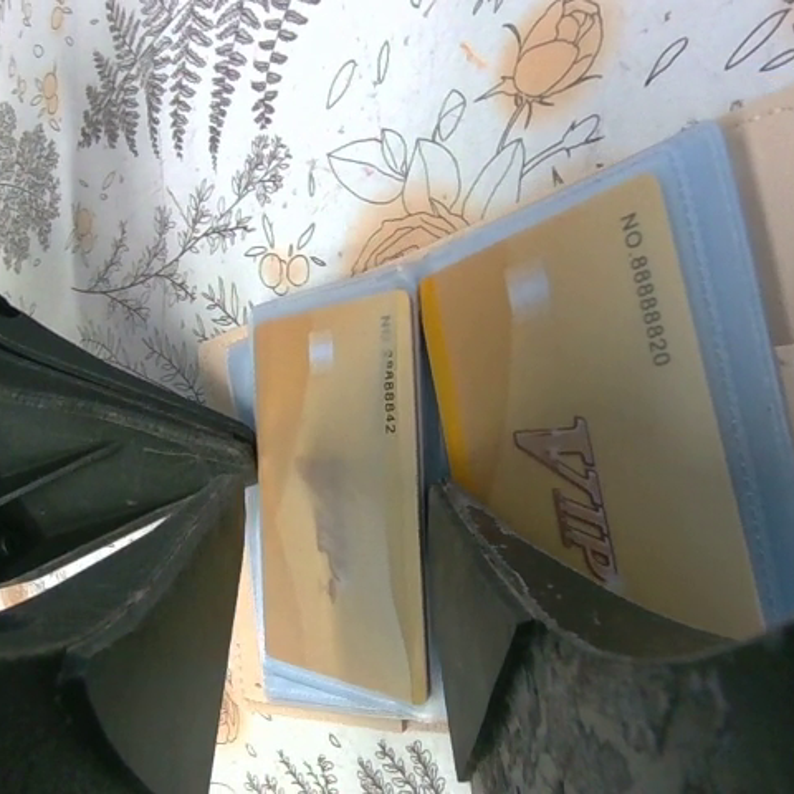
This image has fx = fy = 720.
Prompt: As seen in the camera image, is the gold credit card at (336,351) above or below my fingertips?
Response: above

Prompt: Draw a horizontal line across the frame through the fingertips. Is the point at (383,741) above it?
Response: no

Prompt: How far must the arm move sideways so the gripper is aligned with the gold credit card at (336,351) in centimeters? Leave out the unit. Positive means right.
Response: 0.1

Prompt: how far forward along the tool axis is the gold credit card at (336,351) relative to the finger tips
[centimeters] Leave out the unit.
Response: 3.2

